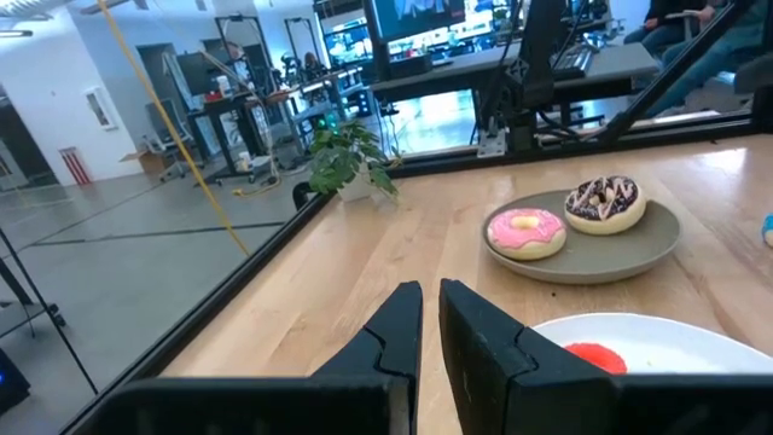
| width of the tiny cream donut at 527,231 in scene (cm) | 8 |
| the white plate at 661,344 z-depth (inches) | 11 |
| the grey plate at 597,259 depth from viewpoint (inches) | 16 |
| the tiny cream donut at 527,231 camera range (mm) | 422 |
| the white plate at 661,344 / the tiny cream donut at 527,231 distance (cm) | 17 |
